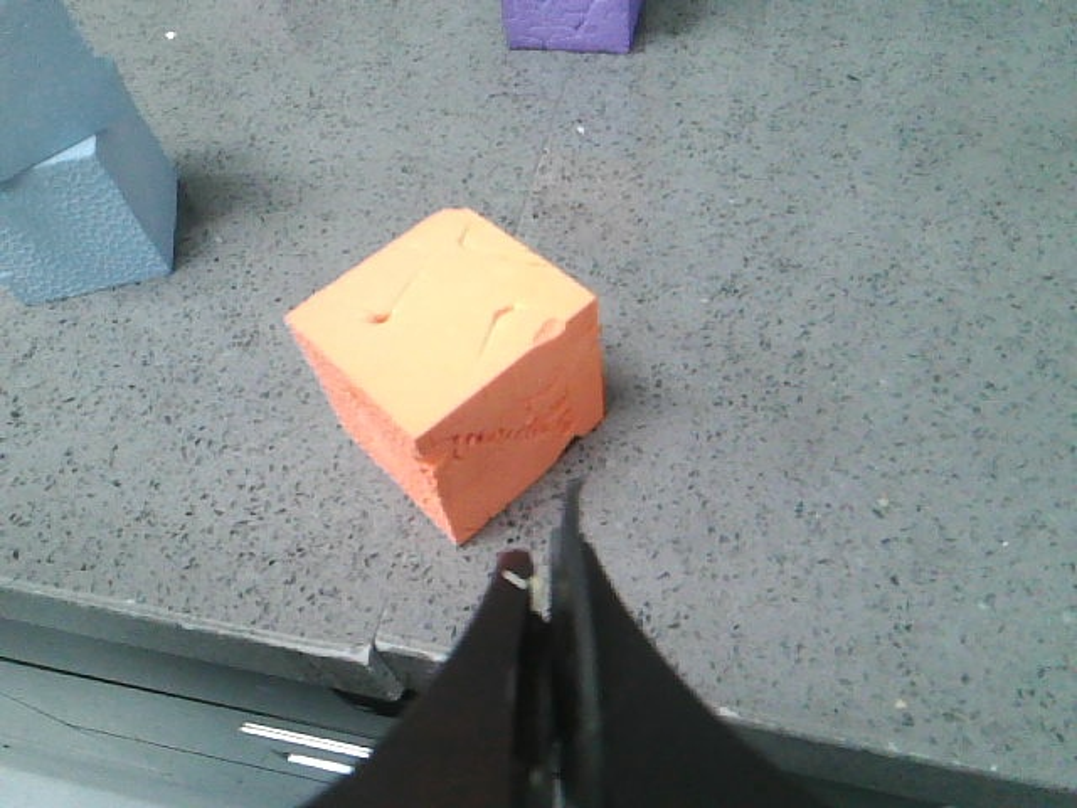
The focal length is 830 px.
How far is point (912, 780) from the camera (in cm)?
20.8
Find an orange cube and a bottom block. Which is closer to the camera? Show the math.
Orange cube: at (455, 354), depth ~ 21.1 cm
Bottom block: at (88, 217), depth ~ 29.9 cm
Compare the depths: 21.1 < 29.9
Closer: orange cube
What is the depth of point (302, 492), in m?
0.262
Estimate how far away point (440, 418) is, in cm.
20.0
